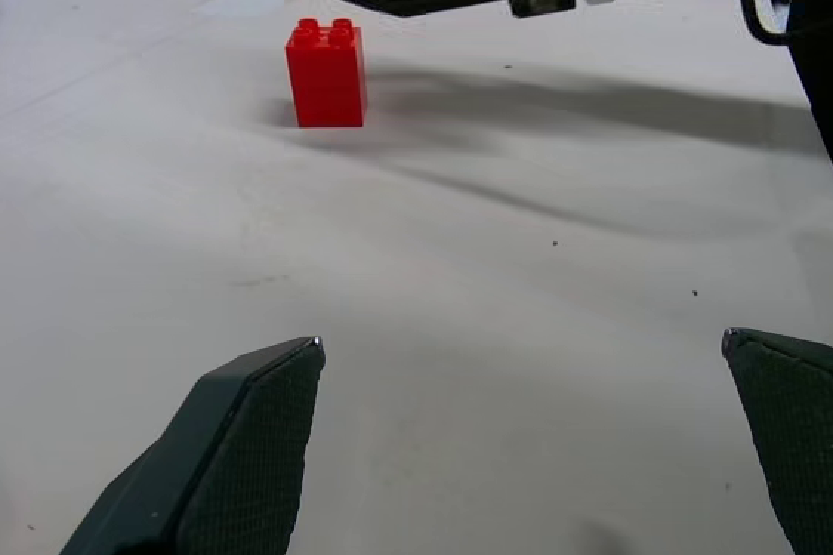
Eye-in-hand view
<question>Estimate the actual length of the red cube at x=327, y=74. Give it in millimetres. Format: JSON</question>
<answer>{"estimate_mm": 46}</answer>
